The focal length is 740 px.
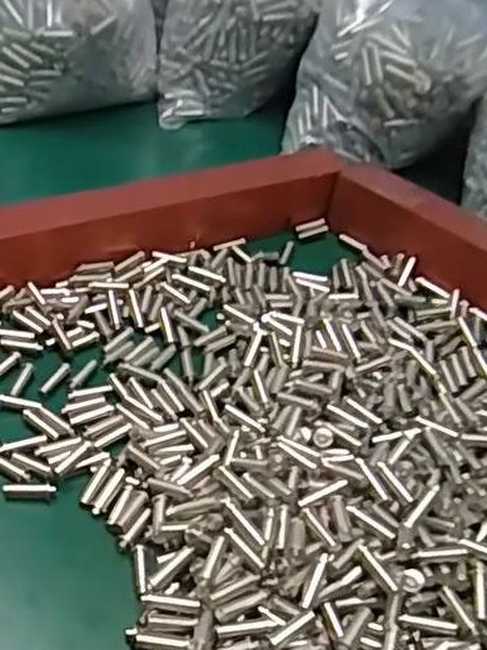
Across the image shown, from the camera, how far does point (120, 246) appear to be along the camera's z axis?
402 mm

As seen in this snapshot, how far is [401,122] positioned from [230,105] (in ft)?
0.442

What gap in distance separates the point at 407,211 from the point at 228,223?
99 millimetres

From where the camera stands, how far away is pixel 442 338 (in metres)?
0.397

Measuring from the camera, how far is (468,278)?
42.4 cm

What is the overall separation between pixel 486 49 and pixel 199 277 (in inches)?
8.70

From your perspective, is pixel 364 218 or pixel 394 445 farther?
pixel 364 218

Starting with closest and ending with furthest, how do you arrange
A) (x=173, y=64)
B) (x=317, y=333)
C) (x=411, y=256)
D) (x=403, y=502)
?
1. (x=403, y=502)
2. (x=317, y=333)
3. (x=411, y=256)
4. (x=173, y=64)

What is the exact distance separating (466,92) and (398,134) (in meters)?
0.043

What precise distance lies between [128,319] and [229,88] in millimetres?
239

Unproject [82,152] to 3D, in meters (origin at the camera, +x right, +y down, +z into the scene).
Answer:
(-0.120, -0.125, 0.550)

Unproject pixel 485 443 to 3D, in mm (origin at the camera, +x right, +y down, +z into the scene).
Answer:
(105, 54, 340)

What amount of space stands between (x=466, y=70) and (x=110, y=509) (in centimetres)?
33.1

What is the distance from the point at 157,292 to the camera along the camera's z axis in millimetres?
393

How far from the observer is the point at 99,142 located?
0.549 metres

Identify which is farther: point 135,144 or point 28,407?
point 135,144

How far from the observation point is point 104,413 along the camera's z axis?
0.326m

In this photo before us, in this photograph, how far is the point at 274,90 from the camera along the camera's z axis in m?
0.566

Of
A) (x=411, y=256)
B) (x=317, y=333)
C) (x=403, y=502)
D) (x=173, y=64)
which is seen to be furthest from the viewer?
(x=173, y=64)

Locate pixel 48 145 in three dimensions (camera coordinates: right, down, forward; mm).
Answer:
(-143, -128, 541)

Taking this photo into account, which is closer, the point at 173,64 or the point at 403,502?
the point at 403,502

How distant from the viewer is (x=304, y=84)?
1.686 ft

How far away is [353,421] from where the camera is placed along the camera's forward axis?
329mm
